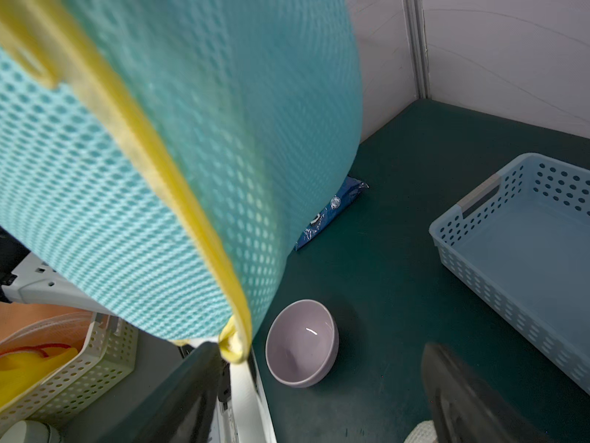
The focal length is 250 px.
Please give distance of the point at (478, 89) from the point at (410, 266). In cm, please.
distance from the point at (478, 89) to the point at (410, 266) is roughly 49.9 centimetres
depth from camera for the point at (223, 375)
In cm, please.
In camera coordinates, the point at (223, 375) has a depth of 46.5 centimetres.
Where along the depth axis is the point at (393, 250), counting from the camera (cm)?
The camera sees the point at (393, 250) at a depth of 47.8 centimetres.
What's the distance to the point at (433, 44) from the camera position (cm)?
From the look of it, the point at (433, 44) is 64.6 centimetres from the camera.
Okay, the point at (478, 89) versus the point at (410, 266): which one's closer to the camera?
Of the point at (410, 266) and the point at (478, 89), the one nearer the lens is the point at (410, 266).
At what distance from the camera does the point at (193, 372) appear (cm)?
The point at (193, 372) is at a depth of 8.4 centimetres.
